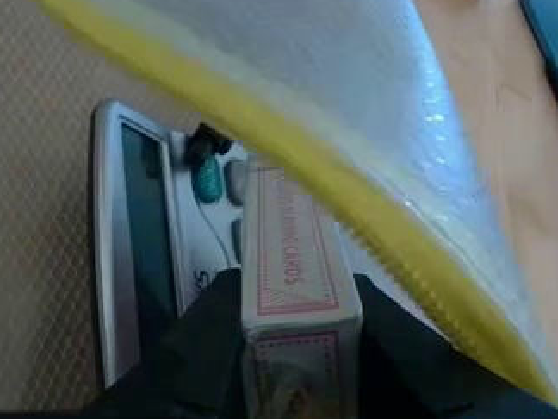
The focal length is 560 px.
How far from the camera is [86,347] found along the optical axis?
175 mm

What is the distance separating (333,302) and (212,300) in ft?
0.067

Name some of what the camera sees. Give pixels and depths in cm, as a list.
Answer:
- small pink-and-white box (285, 306): 8.3 cm

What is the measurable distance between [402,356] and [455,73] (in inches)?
12.49

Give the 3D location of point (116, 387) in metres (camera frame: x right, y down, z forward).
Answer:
(-0.019, 0.021, 0.064)

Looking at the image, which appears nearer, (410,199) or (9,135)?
(410,199)

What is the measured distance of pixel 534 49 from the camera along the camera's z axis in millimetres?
440

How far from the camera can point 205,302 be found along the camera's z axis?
0.297ft

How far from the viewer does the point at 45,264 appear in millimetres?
174

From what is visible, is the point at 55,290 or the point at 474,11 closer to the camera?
the point at 55,290

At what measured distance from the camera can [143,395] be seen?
0.062 m

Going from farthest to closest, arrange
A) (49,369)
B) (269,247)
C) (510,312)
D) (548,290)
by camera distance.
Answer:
(548,290)
(49,369)
(269,247)
(510,312)

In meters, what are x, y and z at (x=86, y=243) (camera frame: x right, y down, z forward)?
(-0.065, 0.012, 0.184)

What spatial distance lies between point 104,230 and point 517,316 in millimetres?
112

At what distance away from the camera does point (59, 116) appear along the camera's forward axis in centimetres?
18.9

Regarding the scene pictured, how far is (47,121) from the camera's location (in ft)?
0.610

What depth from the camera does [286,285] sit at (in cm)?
8.8

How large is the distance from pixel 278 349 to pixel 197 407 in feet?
0.069
